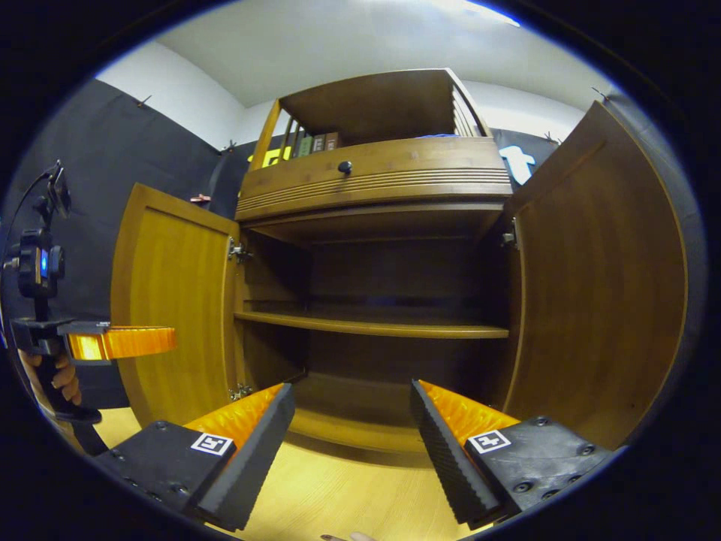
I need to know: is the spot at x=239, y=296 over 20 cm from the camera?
Yes.
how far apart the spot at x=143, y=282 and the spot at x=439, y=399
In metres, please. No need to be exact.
0.42 m.
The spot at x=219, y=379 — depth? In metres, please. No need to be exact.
0.39 m.
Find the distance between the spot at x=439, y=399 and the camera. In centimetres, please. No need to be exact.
11 cm.
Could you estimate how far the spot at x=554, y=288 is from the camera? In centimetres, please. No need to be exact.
20 cm.
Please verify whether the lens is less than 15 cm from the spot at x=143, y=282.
No.
